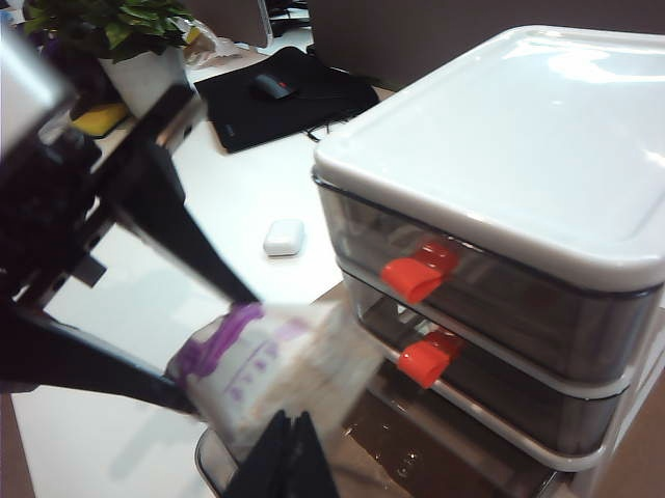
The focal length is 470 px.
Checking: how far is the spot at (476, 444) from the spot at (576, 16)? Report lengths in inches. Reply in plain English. The distance from the spot at (476, 444) to the spot at (576, 16) is 20.6 in.
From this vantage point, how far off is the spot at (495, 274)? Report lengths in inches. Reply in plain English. The image puts the spot at (495, 274) at a depth of 5.9 in.
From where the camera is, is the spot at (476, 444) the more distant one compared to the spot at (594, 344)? yep
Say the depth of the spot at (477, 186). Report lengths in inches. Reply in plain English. The camera is separated from the spot at (477, 186) by 6.1 in.
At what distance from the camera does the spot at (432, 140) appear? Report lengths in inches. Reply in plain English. From the lens, the spot at (432, 140) is about 7.3 in away.
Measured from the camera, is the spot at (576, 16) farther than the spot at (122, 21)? nope
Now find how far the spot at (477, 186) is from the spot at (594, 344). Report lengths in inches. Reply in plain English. From the spot at (594, 344) to the spot at (477, 186) it is 2.3 in.
